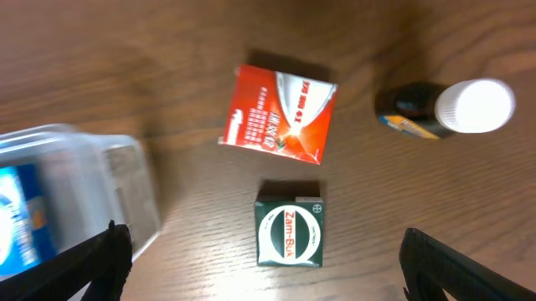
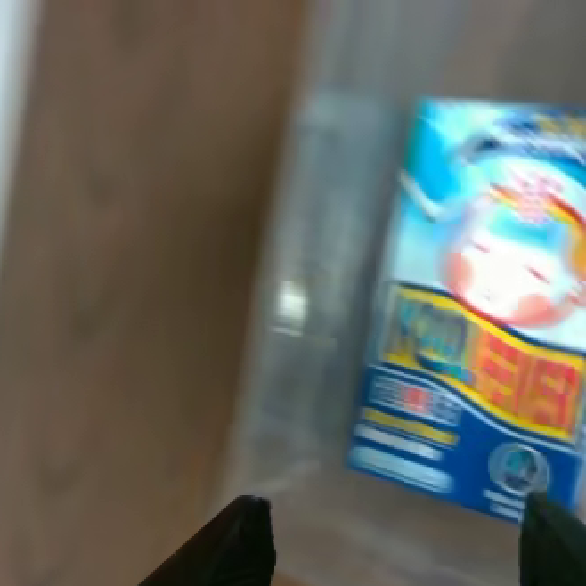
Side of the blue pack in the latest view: right.
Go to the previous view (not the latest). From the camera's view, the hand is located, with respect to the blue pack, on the right.
